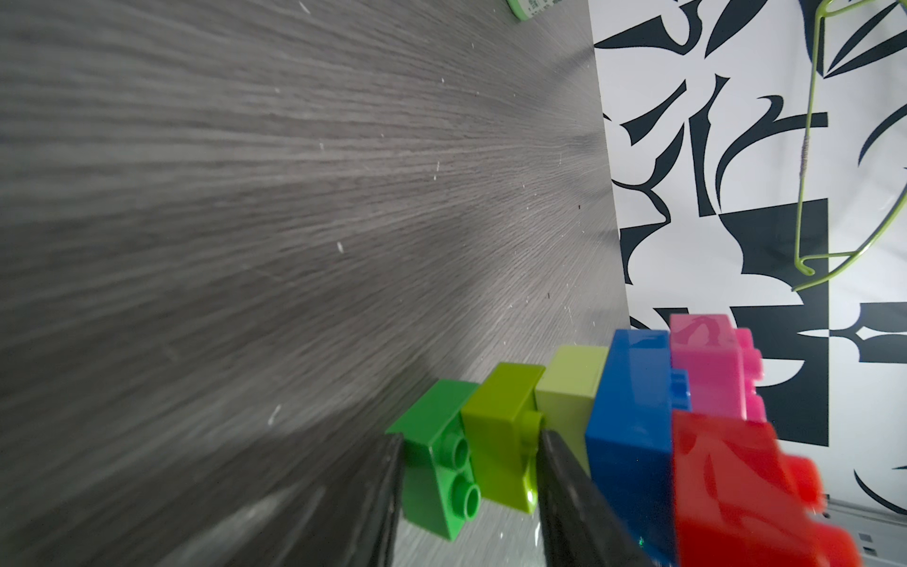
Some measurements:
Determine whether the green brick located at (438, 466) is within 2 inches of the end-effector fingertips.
Yes.
